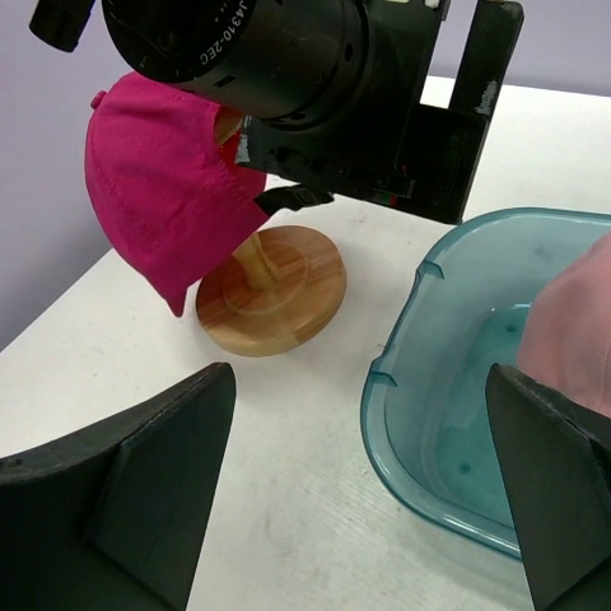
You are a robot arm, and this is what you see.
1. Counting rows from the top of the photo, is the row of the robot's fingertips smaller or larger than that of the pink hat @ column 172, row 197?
Larger
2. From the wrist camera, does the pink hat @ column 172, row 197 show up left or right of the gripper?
Left
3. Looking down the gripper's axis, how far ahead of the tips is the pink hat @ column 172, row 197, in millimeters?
183mm
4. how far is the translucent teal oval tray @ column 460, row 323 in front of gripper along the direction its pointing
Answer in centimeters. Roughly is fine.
18cm
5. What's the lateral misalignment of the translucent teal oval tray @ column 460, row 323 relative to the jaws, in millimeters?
Right 86mm
